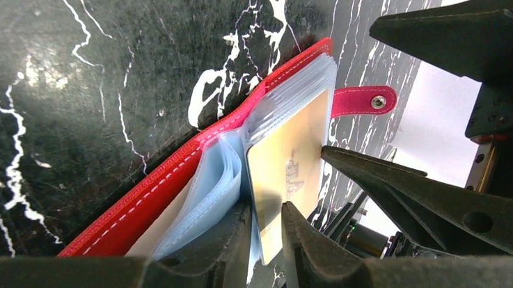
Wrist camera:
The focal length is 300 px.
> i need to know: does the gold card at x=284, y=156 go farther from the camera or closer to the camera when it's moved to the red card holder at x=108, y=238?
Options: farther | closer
closer
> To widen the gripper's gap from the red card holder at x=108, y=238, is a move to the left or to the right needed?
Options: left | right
right
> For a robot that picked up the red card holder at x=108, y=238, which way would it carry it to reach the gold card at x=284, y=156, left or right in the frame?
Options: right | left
right
